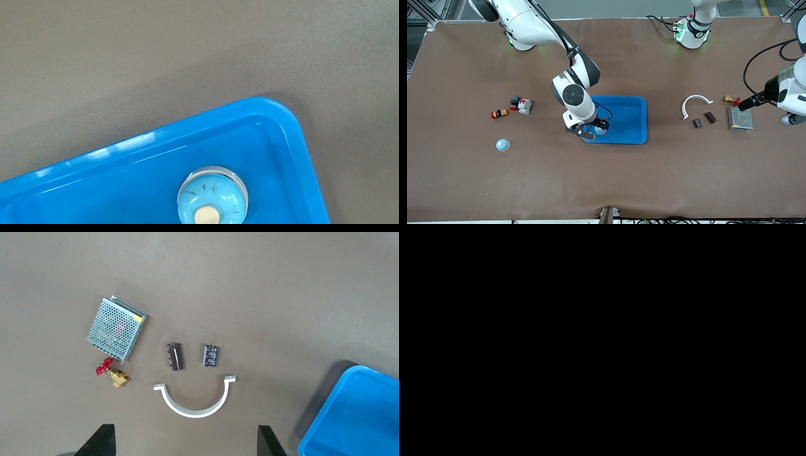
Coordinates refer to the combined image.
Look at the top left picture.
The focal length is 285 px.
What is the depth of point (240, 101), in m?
0.222
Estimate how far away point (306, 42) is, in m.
0.239
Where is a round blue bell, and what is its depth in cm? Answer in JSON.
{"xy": [212, 204], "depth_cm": 22.8}
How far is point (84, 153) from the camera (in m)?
0.241
